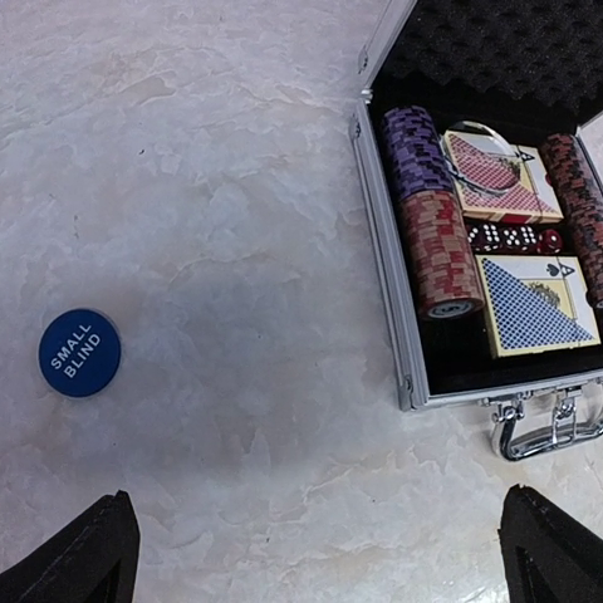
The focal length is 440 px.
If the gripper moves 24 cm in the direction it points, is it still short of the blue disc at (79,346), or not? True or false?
false
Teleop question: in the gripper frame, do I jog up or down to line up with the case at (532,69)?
In gripper coordinates, the vertical direction toward the case at (532,69) is up.
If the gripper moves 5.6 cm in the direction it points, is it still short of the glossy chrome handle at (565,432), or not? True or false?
true
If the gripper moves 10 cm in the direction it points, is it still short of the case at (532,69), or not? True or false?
true
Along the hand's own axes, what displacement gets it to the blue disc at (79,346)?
Using the gripper's own axes, the move from the fingertips to the blue disc at (79,346) is 13 cm to the left, 3 cm down and 12 cm forward.
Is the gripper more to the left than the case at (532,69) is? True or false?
true
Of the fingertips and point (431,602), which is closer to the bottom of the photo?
Point (431,602) is nearer the bottom of the photo than the fingertips.
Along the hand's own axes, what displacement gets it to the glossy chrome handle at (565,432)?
You'd move 16 cm to the right, 9 cm down and 11 cm forward.
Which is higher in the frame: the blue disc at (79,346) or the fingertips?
In the frame, the blue disc at (79,346) appears higher than the fingertips.
